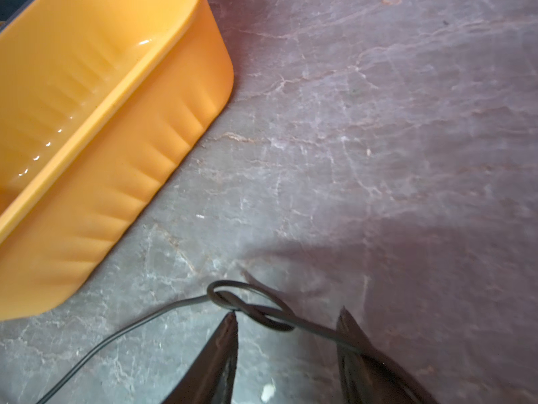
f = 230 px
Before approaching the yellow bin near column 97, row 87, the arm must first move 17 centimeters to the left and 8 centimeters up.
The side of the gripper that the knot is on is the left.
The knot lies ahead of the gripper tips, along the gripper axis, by 3 centimeters.
